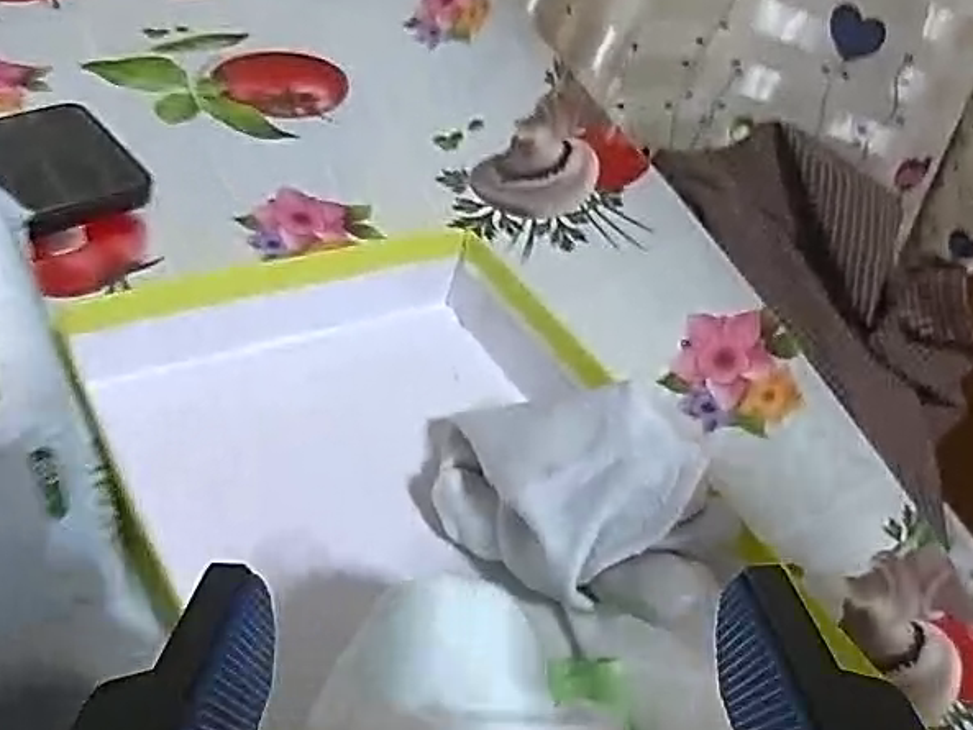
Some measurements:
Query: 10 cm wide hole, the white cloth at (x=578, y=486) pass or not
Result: yes
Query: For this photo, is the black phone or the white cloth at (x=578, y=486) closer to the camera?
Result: white cloth
